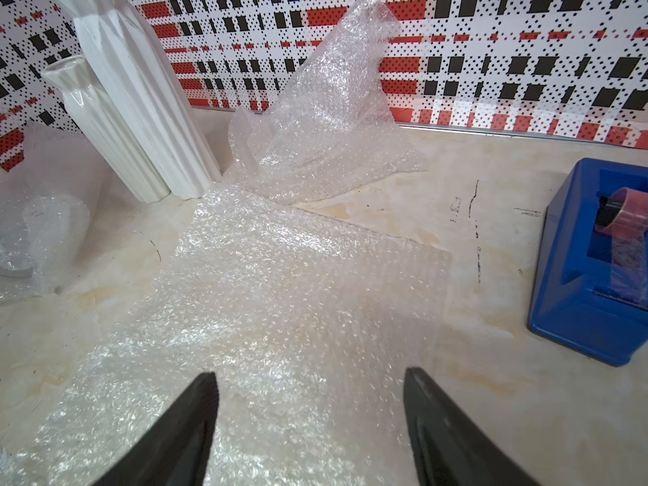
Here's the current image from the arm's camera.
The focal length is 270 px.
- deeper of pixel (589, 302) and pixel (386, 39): pixel (386, 39)
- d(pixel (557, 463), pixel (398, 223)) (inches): 8.8
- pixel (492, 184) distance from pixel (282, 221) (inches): 10.7
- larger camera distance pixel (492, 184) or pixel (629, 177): pixel (492, 184)
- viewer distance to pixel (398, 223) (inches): 13.2
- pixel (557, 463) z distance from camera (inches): 7.7
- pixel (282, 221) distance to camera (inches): 14.1
